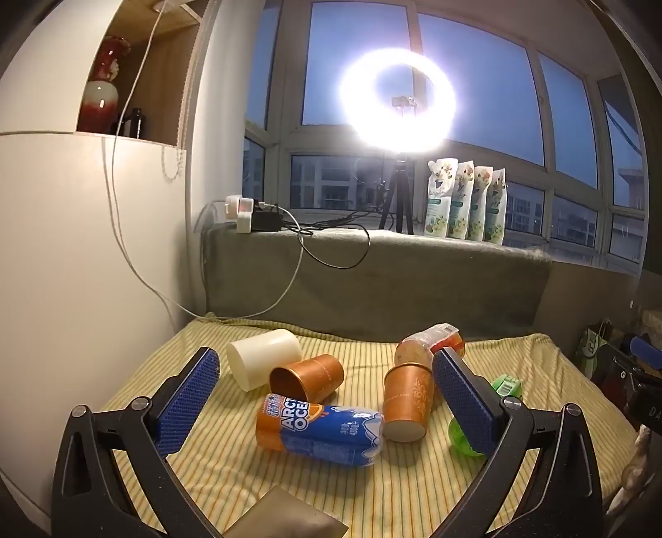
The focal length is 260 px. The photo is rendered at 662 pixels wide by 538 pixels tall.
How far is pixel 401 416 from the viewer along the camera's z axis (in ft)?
0.763

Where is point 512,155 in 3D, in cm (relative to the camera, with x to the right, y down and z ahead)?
(106.8, -68.4, 105.0)

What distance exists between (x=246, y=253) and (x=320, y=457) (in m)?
0.415

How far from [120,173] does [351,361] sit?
1.675ft

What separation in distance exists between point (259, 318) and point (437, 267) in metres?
0.391

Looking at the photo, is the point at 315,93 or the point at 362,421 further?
the point at 315,93

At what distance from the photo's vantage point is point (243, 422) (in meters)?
0.267

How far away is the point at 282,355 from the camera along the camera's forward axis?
0.337 metres

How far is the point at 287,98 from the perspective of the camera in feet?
3.442

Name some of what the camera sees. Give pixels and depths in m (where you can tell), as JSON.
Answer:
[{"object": "cream cup", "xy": [262, 358], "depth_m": 0.318}, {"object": "grey padded ledge", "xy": [372, 282], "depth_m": 0.499}, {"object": "striped yellow cloth", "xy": [331, 488], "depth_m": 0.186}, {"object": "blue-and-orange bottle", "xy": [320, 433], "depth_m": 0.206}, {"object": "white cabinet", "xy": [83, 269]}]

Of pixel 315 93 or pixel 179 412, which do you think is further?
pixel 315 93

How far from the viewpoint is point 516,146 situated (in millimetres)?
1033

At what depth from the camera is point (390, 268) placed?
49.0cm

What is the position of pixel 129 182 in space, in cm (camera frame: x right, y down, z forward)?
(-34.2, -16.2, 32.4)

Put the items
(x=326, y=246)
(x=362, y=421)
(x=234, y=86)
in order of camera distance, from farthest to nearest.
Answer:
(x=234, y=86) → (x=326, y=246) → (x=362, y=421)

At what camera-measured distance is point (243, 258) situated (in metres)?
0.518

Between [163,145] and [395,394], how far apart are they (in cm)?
58.7

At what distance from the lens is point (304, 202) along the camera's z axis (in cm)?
126.1
